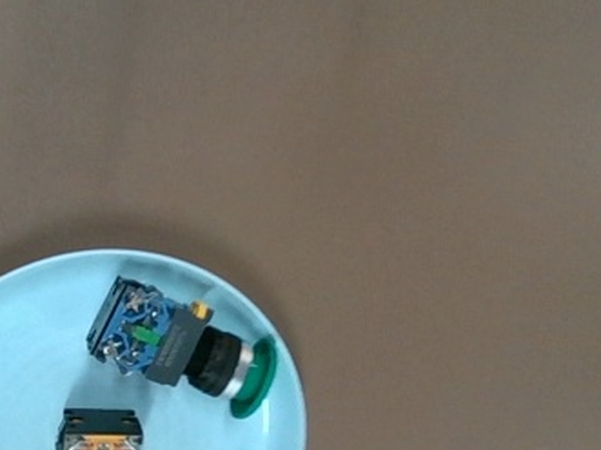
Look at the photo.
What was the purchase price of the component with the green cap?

The purchase price cannot be determined from the photo.

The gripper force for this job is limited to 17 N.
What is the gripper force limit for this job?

The gripper force limit for this job is 17 N.

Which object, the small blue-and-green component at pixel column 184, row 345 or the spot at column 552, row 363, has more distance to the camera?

spot at column 552, row 363

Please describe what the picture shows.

The picture shows a light blue plate on a plain brown surface, holding a push-button switch with a green cap and part of another dark component at the lower edge of the image.

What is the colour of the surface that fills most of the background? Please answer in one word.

Brown

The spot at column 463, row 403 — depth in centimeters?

38.8

